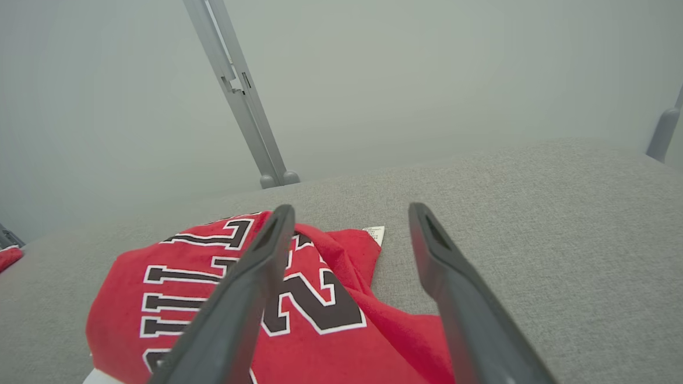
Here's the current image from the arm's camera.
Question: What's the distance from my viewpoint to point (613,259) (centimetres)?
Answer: 23.5 cm.

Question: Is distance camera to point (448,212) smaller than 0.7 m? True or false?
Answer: True.

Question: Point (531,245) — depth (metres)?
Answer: 0.263 m.

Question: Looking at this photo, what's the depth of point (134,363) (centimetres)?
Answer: 18.1 cm.

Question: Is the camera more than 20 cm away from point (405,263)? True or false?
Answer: True.

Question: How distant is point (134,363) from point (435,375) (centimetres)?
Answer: 19.0 cm.

